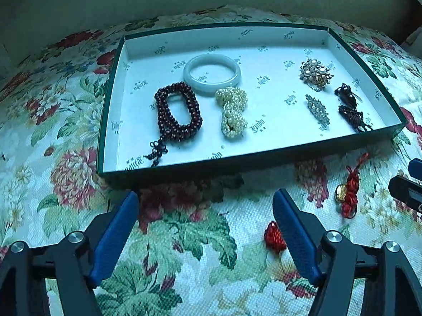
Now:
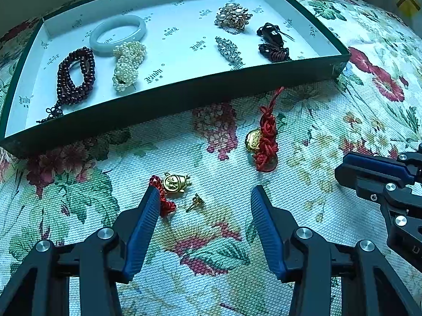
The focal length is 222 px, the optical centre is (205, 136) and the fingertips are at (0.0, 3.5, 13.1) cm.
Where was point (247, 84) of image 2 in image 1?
[336, 147]
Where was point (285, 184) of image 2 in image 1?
[359, 228]
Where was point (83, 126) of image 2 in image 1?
[197, 170]
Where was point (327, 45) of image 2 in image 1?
[389, 111]
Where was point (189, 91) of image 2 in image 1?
[296, 152]
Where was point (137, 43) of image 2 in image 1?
[240, 89]
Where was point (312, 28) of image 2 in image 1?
[377, 92]
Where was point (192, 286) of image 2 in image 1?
[292, 307]
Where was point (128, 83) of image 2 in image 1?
[238, 131]
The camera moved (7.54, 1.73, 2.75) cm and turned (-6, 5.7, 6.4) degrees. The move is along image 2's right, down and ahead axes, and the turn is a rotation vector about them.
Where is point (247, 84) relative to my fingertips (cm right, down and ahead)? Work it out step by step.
Match in image 1: (336, 147)
Lens distortion: too large to triangulate
Estimated depth ≈ 16.8 cm
Right of the camera ≈ 3.2 cm
Down from the camera ≈ -4.1 cm
Offset = (right, down, depth) - fingertips = (3.2, -4.1, 16.8) - (0.0, 3.5, 13.1) = (3.2, -7.6, 3.7) cm
Between the fingers? no
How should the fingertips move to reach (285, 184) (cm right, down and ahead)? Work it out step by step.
Match in image 1: (359, 228)
Lens distortion: too large to triangulate
Estimated depth ≈ 14.7 cm
Right of the camera ≈ 5.7 cm
Down from the camera ≈ 3.4 cm
Offset = (right, down, depth) - fingertips = (5.7, 3.4, 14.7) - (0.0, 3.5, 13.1) = (5.7, -0.1, 1.6) cm
Between the fingers? no
